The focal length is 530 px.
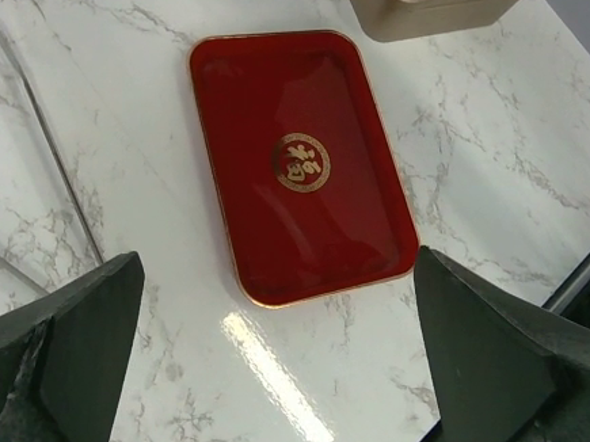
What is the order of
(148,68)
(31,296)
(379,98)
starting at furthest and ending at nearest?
(379,98), (148,68), (31,296)

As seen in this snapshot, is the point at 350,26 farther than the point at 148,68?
Yes

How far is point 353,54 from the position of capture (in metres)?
0.501

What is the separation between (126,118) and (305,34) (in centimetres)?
18.2

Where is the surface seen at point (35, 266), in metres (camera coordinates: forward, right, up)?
(0.383, -0.189, -0.033)

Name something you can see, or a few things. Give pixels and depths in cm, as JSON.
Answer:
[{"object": "glossy red rectangular tray", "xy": [247, 115], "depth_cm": 46.6}]

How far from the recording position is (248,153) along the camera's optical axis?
0.457m

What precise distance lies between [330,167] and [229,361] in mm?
189

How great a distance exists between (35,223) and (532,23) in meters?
0.574

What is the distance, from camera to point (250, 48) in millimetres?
476

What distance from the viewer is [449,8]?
515 mm

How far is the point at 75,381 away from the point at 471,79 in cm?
54.9

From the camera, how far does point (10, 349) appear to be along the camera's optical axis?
0.263ft

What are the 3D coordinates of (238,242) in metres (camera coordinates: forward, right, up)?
(0.433, -0.047, -0.017)

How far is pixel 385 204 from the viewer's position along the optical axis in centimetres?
48.7

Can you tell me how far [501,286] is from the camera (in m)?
0.508

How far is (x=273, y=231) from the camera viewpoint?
44.6 cm

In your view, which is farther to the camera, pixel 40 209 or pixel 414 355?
pixel 414 355
